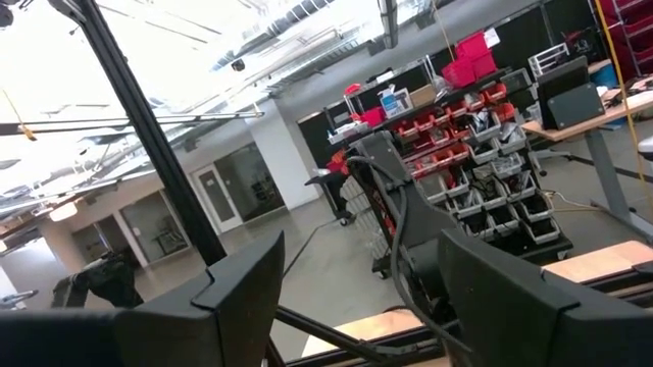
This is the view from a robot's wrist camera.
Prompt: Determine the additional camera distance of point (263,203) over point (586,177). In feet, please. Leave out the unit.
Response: 8.0

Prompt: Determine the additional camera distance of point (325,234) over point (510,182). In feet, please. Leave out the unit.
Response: 9.5

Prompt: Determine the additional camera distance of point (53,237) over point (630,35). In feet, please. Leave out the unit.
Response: 2.7

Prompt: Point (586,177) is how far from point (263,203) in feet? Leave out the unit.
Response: 13.8

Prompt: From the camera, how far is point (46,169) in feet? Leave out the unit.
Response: 13.6

